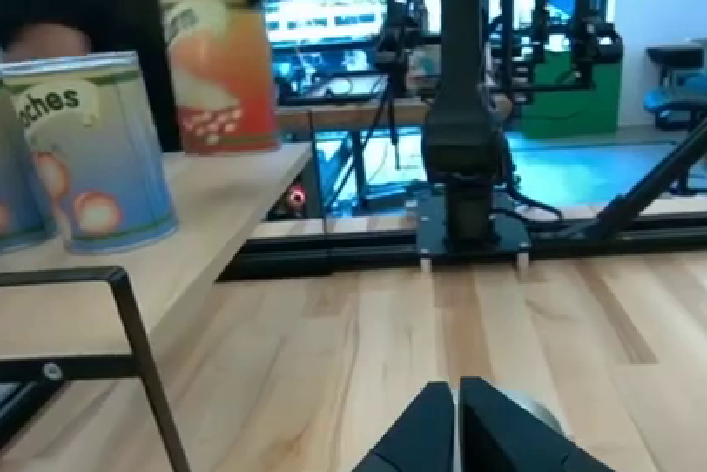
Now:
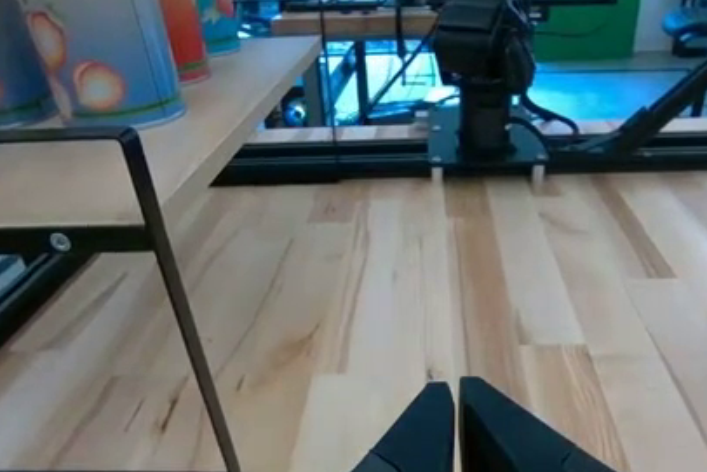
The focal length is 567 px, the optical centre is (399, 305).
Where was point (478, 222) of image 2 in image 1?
[465, 311]
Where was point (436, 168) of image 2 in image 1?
[424, 258]
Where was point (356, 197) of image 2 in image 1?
[347, 289]
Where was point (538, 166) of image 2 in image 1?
[523, 253]
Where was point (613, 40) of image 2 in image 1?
[597, 119]
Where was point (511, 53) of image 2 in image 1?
[494, 149]
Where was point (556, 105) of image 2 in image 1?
[544, 184]
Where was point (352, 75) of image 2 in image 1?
[349, 159]
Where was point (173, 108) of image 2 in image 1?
[167, 226]
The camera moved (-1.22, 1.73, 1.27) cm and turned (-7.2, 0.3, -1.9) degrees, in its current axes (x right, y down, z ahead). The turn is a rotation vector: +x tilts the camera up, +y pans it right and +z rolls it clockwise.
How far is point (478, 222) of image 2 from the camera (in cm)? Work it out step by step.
Same point in image 1: (465, 311)
Lens distortion: small
With the camera's turn undone = (465, 311) rotated by (7.2, -0.3, 1.9) degrees = (463, 242)
Shift in y = 242 - 222 = 20 px
Pixels from centre = 242 - 305 = -63 px
Depth = (focal length · move down - pixels from centre · move ahead) / shift = (567 · 1.73 - (-63) · 1.27) / 20 = (980.91 - (-80.01)) / 20 = 1060.92 / 20 = 53.0 cm
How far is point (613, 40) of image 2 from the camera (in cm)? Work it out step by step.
Same point in image 1: (597, 119)
Lens distortion: small
With the camera's turn undone = (597, 119) rotated by (7.2, -0.3, 1.9) degrees = (611, 44)
Shift in y = 44 - 40 = 4 px, too small to triangulate
Depth ≈ 404.8 cm
